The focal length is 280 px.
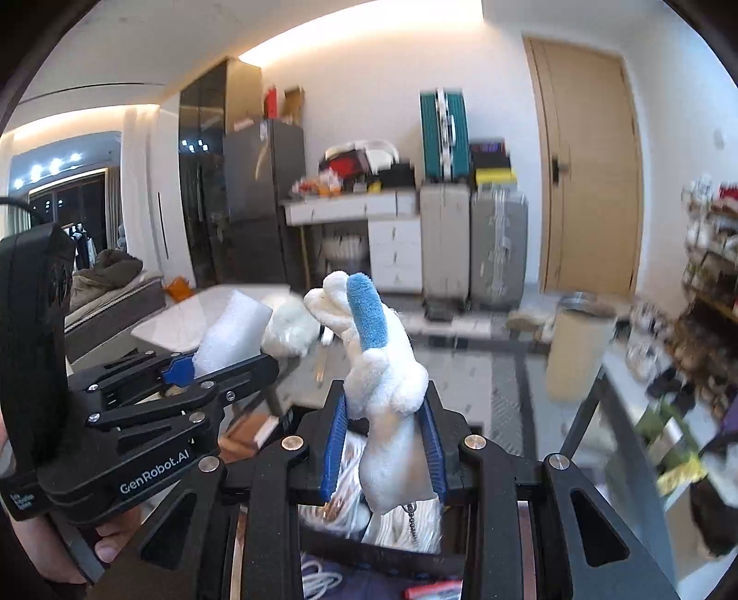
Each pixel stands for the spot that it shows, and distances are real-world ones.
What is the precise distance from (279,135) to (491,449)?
226.7cm

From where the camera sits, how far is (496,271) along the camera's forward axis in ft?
5.07

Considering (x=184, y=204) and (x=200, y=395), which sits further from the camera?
(x=184, y=204)

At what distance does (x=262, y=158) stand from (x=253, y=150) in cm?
11.2

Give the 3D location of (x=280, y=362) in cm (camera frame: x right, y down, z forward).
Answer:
(-17.4, 7.2, 45.6)

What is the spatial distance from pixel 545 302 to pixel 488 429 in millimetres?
1759

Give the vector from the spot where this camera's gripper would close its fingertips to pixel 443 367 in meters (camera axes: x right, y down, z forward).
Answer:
(0.093, 0.036, 0.297)

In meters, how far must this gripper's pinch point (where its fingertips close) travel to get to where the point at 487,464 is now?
0.07

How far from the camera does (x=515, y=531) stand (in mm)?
45

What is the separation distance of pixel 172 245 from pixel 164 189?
66.0cm

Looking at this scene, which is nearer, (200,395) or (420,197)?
(200,395)

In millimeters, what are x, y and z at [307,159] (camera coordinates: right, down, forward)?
(-641, -1379, 2089)

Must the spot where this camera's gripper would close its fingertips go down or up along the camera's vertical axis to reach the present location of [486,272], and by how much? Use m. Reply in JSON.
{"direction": "up", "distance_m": 0.315}

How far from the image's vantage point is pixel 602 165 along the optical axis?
1374 millimetres

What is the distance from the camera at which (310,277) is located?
2212 millimetres

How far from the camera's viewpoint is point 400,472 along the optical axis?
97 millimetres

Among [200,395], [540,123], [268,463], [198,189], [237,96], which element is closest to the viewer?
[268,463]

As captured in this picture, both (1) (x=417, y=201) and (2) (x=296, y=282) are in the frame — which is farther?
(2) (x=296, y=282)

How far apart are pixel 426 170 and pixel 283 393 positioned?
5.129 ft

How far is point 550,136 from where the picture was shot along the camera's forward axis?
144.7cm

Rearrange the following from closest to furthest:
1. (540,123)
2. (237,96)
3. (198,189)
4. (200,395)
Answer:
1. (200,395)
2. (540,123)
3. (237,96)
4. (198,189)

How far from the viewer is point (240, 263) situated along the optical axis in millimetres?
2085

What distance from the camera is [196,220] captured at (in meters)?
2.21

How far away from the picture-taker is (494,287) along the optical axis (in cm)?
158.9

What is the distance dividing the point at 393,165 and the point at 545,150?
1.13 meters

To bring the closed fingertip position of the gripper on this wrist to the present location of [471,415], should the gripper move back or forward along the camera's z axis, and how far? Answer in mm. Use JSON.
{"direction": "forward", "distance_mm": 194}

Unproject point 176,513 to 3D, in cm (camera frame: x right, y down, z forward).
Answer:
(-5.4, 5.1, 4.6)
